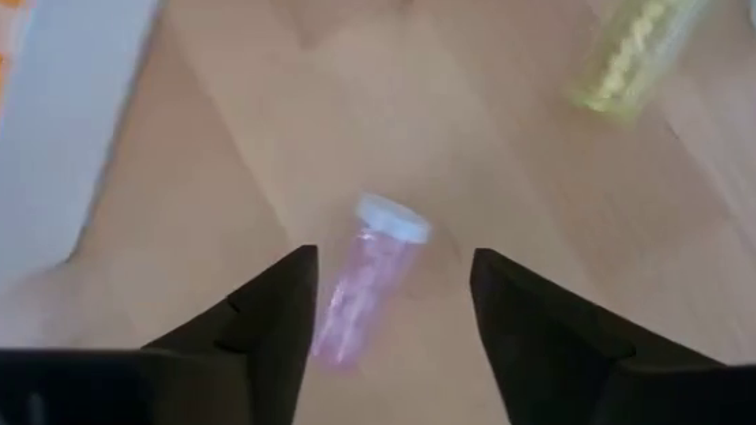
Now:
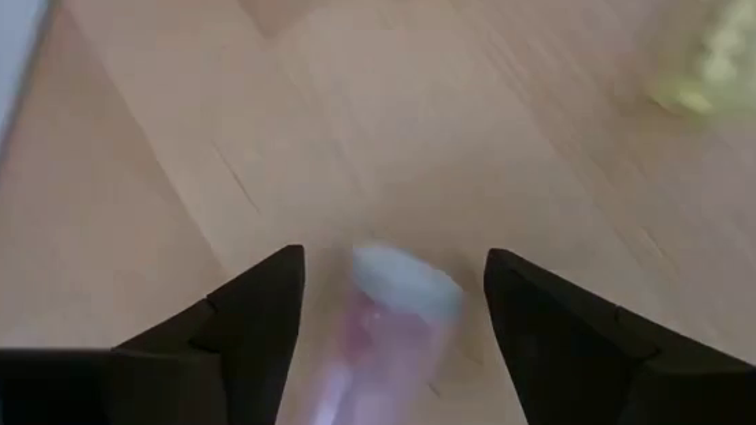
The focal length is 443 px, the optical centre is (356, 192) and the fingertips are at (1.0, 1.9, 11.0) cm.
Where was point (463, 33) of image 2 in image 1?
[444, 51]
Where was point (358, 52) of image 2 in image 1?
[371, 63]
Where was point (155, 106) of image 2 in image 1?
[232, 100]
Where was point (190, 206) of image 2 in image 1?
[256, 174]
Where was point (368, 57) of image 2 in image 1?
[378, 67]
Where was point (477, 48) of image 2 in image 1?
[453, 63]
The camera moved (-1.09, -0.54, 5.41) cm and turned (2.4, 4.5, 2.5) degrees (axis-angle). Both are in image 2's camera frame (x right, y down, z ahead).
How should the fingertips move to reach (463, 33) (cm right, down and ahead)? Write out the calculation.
Same point in image 1: (444, 51)
Lens distortion: small
With the camera's turn undone = (444, 51) rotated by (-2.4, -4.5, -2.5) degrees = (402, 70)
Disparity in x = 402 - 463 = -61 px
Pixels from centre = 402 - 356 = 46 px
Depth = (focal length * move right - pixels from centre * move ahead) / disparity = (443 * (-1.09) - 46 * 5.41) / (-61) = (-482.87 - 248.86) / (-61) = -731.73 / (-61) = 12.0 cm
Right of the camera = (x - centre x) * depth / focal length = (463 - 356) * 12.0 / 443 = 2.9 cm
Down from the camera = (y - centre y) * depth / focal length = (33 - 192) * 12.0 / 443 = -4.3 cm
From the fingertips = (right, down, depth) - fingertips = (2.9, -4.3, 12.0) - (1.0, 1.9, 11.0) = (1.9, -6.2, 1.0) cm
If I closed now, would that point be between the fingertips? no
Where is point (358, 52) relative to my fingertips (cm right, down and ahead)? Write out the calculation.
Same point in image 1: (371, 63)
Lens distortion: small
With the camera's turn undone = (371, 63) rotated by (-2.4, -4.5, -2.5) degrees = (331, 83)
Disparity in y = 83 - 52 = 31 px
Pixels from centre = 83 - 192 = -109 px
Depth = (focal length * move down - pixels from centre * move ahead) / disparity = (443 * (-0.54) - (-109) * 5.41) / 31 = (-239.22 - (-589.69)) / 31 = 350.47 / 31 = 11.3 cm
Right of the camera = (x - centre x) * depth / focal length = (358 - 356) * 11.3 / 443 = 0.1 cm
Down from the camera = (y - centre y) * depth / focal length = (52 - 192) * 11.3 / 443 = -3.6 cm
From the fingertips = (right, down, depth) - fingertips = (0.1, -3.6, 11.3) - (1.0, 1.9, 11.0) = (-0.9, -5.5, 0.3) cm
If I closed now, would that point be between the fingertips? no
